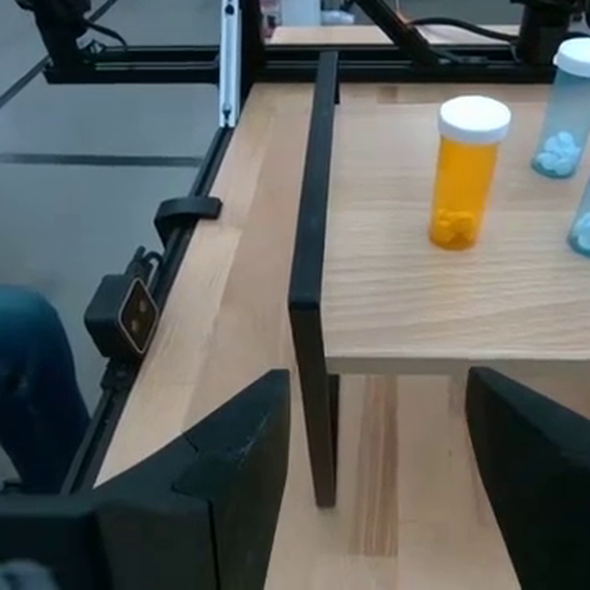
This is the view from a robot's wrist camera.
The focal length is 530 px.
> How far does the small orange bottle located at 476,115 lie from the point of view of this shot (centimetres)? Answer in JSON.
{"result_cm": 20.0}
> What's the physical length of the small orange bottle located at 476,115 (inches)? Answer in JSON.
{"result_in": 2.5}
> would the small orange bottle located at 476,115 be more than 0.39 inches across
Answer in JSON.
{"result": true}
